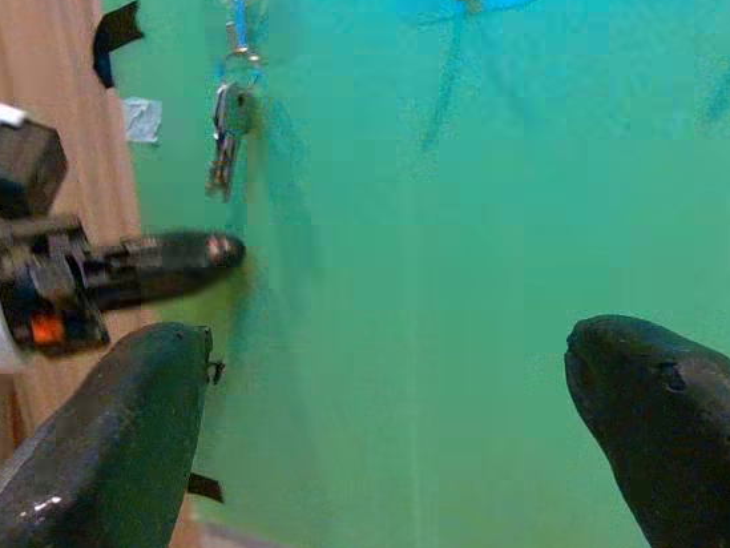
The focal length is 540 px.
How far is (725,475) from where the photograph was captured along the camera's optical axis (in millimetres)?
64

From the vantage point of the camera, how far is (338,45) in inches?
8.69

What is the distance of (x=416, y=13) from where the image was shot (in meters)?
0.203

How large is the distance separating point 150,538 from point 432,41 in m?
0.188

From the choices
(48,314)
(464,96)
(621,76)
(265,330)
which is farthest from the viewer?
(265,330)

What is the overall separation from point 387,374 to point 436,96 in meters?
0.123

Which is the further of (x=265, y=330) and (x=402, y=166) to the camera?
(x=265, y=330)

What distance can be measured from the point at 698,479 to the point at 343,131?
19.0 cm

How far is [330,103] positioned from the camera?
0.751 feet

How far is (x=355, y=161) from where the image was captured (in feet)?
0.756

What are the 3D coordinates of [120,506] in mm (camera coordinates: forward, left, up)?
(63, 29, -28)

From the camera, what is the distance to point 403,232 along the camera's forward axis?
22.8 cm

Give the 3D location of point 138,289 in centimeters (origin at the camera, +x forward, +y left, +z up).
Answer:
(26.3, 11.2, -0.8)

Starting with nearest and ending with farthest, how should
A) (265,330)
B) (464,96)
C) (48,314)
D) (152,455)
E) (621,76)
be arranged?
(152,455)
(621,76)
(464,96)
(48,314)
(265,330)

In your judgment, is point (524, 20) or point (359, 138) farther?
point (359, 138)

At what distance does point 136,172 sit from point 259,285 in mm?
96

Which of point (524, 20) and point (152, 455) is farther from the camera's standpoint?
point (524, 20)

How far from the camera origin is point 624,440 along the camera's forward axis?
0.278 feet

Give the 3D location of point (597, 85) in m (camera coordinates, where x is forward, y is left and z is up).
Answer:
(0.182, -0.078, 0.063)

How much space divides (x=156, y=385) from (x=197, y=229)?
218 millimetres

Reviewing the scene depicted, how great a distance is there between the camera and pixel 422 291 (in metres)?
0.231

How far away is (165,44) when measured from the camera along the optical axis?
10.25 inches

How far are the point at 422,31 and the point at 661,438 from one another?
0.567ft
